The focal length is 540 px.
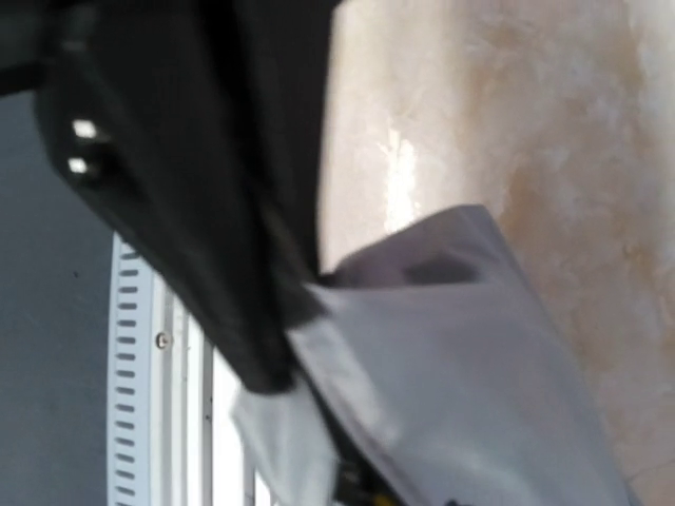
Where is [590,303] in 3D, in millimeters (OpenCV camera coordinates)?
(111, 21, 217)

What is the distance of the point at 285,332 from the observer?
4.05 inches

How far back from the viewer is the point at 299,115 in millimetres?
97

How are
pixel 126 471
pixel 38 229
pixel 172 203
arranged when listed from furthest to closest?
pixel 38 229 → pixel 126 471 → pixel 172 203

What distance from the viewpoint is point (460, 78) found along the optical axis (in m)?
0.26

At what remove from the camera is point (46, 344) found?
372mm

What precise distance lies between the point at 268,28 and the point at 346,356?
6.0 centimetres

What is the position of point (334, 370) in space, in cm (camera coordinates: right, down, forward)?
(0.0, 2.1, 9.6)

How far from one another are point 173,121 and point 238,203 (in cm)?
1.8

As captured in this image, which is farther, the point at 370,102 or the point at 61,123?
the point at 370,102

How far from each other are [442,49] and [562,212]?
10.4cm

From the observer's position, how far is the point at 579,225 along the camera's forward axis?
0.22 m

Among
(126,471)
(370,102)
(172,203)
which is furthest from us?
(126,471)

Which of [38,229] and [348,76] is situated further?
[38,229]

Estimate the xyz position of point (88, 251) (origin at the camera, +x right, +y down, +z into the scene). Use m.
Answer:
(-0.173, -0.002, 0.362)

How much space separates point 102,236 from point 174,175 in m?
0.30

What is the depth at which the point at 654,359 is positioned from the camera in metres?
0.20

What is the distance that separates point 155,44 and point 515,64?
0.21 m

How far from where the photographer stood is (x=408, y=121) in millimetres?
266

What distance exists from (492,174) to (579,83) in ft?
0.19

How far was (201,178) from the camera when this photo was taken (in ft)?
0.29

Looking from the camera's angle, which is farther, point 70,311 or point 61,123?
point 70,311

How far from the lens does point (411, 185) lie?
0.858 feet
